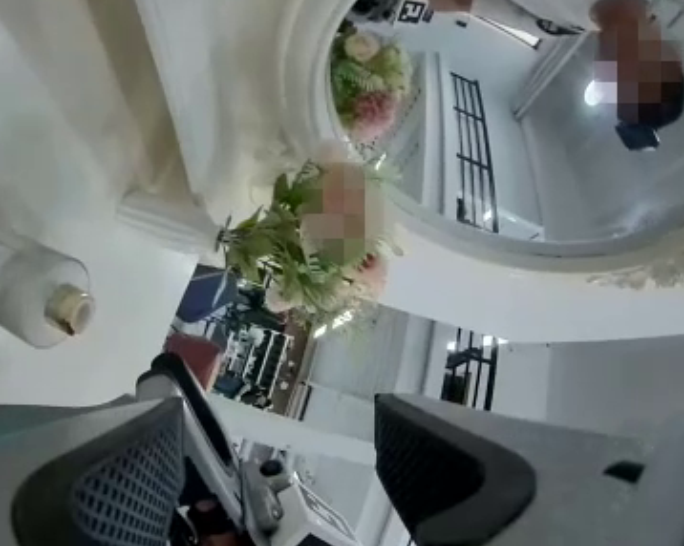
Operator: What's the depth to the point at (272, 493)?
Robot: 172 mm
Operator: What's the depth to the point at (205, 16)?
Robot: 159 mm
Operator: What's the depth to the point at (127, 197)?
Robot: 260 mm
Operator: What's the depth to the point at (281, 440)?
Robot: 2411 mm
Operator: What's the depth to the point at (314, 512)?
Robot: 162 mm
